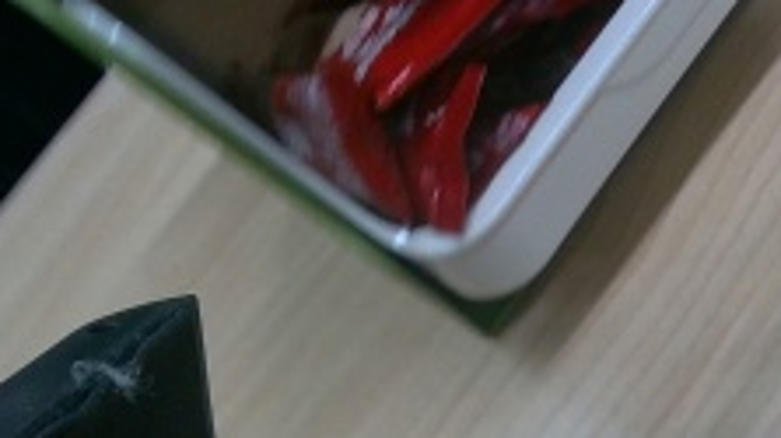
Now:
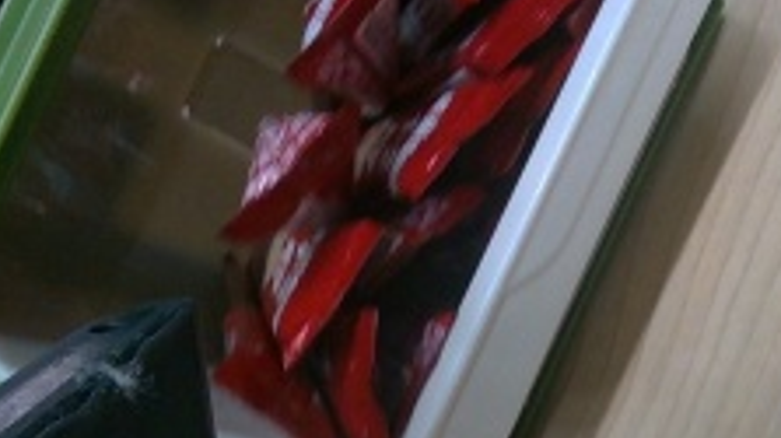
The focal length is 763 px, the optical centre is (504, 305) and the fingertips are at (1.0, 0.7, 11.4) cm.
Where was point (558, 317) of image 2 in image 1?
[633, 136]
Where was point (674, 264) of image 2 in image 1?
[711, 145]
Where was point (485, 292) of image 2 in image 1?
[586, 82]
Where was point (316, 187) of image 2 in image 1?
out of view
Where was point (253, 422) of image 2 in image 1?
[334, 158]
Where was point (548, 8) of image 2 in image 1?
out of view
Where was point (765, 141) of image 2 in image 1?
out of view
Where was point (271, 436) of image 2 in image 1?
[346, 179]
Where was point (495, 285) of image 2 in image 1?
[597, 77]
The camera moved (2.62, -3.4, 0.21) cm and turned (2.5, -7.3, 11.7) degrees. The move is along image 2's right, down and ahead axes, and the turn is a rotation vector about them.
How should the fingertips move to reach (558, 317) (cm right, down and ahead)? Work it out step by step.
Match in image 1: (633, 136)
Lens distortion: small
With the camera's turn undone = (633, 136) rotated by (-2.5, 7.3, -11.7) degrees = (699, 133)
Parallax in y = 133 - 317 = -184 px
Pixels from centre = 133 - 305 = -172 px
Depth = (focal length · move down - pixels from centre · move ahead) / parallax = (763 · (-3.4) - (-172) · 0.21) / (-184) = (-2594.2 - (-36.12)) / (-184) = -2558.08 / (-184) = 13.9 cm
Right of the camera = (x - centre x) · depth / focal length = (558 - 504) · 13.9 / 763 = 1.0 cm
Down from the camera = (y - centre y) · depth / focal length = (317 - 305) · 13.9 / 763 = 0.2 cm
Offset = (right, down, depth) - fingertips = (1.0, 0.2, 13.9) - (1.0, 0.7, 11.4) = (0.0, -0.5, 2.5) cm
Between the fingers? no
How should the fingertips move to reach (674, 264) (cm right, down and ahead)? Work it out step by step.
Match in image 1: (711, 145)
Lens distortion: small
With the camera's turn undone = (711, 145) rotated by (-2.5, 7.3, -11.7) degrees = (781, 124)
Parallax in y = 124 - 264 = -140 px
Pixels from centre = 124 - 305 = -181 px
Depth = (focal length · move down - pixels from centre · move ahead) / parallax = (763 · (-3.4) - (-181) · 0.21) / (-140) = (-2594.2 - (-38.01)) / (-140) = -2556.19 / (-140) = 18.3 cm
Right of the camera = (x - centre x) · depth / focal length = (674 - 504) · 18.3 / 763 = 4.1 cm
Down from the camera = (y - centre y) · depth / focal length = (264 - 305) · 18.3 / 763 = -1.0 cm
Offset = (right, down, depth) - fingertips = (4.1, -1.0, 18.3) - (1.0, 0.7, 11.4) = (3.1, -1.7, 6.9) cm
Between the fingers? no
